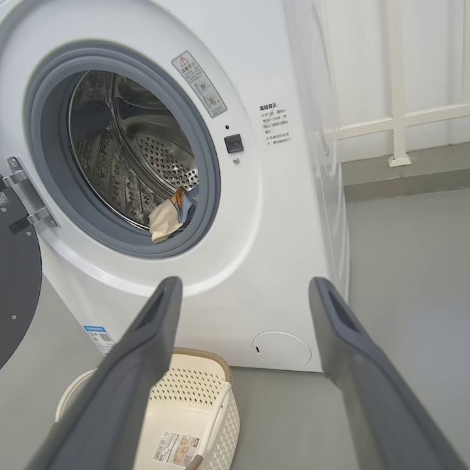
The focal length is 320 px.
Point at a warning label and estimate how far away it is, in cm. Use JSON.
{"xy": [185, 62], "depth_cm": 35.9}
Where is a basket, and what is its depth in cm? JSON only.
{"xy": [190, 422], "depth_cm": 56.2}
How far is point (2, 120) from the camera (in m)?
0.481
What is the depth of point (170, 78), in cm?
37.9
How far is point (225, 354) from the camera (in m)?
0.606
